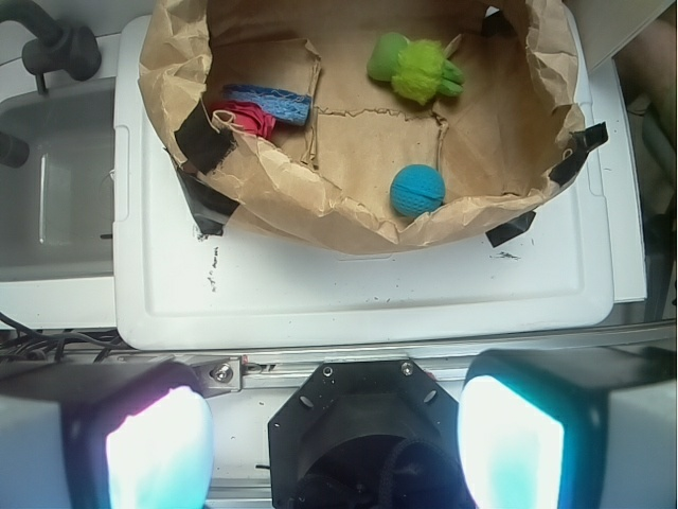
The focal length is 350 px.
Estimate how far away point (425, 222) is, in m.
0.154
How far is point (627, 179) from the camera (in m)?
0.286
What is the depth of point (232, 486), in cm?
29.4
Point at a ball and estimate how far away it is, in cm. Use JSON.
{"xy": [417, 188], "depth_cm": 24.7}
